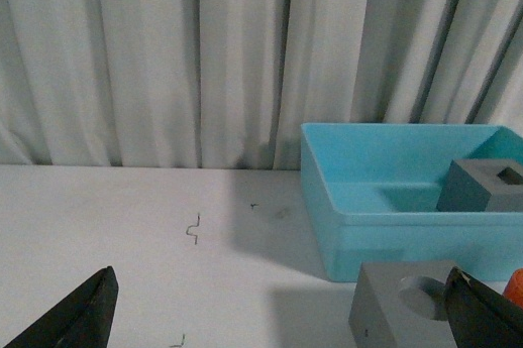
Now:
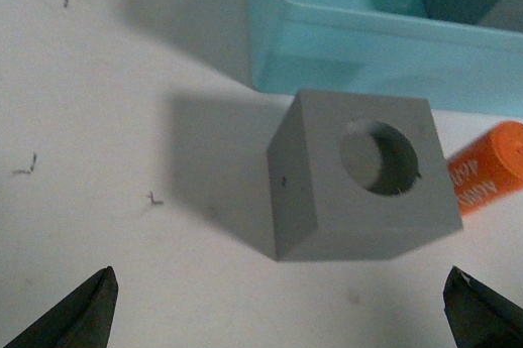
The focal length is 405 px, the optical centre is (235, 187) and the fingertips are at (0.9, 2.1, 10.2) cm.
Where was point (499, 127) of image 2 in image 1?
[517, 272]
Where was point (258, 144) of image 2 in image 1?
[341, 317]
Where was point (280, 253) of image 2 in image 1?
out of view
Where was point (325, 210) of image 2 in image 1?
[399, 331]
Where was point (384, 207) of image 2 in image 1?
[442, 327]
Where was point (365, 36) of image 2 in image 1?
[401, 229]
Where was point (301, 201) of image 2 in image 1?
[381, 336]
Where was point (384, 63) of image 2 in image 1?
[418, 245]
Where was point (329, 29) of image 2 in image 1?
[375, 227]
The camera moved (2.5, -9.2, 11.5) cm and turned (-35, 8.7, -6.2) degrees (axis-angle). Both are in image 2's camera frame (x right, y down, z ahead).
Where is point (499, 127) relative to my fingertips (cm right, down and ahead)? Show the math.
Match in image 1: (517, 272)
Lens distortion: small
Corrected for the turn = (517, 272) rotated by (35, -8.7, 6.2) degrees = (445, 45)
Disparity in y = 45 - 127 = -82 px
Pixels from centre = 45 - 187 = -142 px
Depth = (focal length * move down - pixels from centre * move ahead) / disparity = (405 * (-9.2) - (-142) * 11.5) / (-82) = (-3726 - (-1633)) / (-82) = -2093 / (-82) = 25.5 cm
Right of the camera ≈ 16.8 cm
Down from the camera ≈ -3.9 cm
Offset = (right, down, depth) - fingertips = (16.8, -3.9, 25.5) - (0.9, 2.1, 10.2) = (15.9, -6.0, 15.3) cm
Is that point where the fingertips would close? no
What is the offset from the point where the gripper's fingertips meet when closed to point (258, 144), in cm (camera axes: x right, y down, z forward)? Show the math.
Match in image 1: (341, 317)
Lens distortion: small
Corrected for the turn = (341, 317) rotated by (35, -8.7, 6.2) degrees = (274, 69)
Disparity in y = 69 - 144 = -75 px
Pixels from centre = 69 - 187 = -118 px
Depth = (focal length * move down - pixels from centre * move ahead) / disparity = (405 * (-9.2) - (-118) * 11.5) / (-75) = (-3726 - (-1357)) / (-75) = -2369 / (-75) = 31.6 cm
Right of the camera = (x - centre x) * depth / focal length = (258 - 235) * 31.6 / 405 = 1.8 cm
Down from the camera = (y - centre y) * depth / focal length = (144 - 187) * 31.6 / 405 = -3.4 cm
Offset = (right, down, depth) - fingertips = (1.8, -3.4, 31.6) - (0.9, 2.1, 10.2) = (0.9, -5.5, 21.4) cm
Is that point where the fingertips would close? no
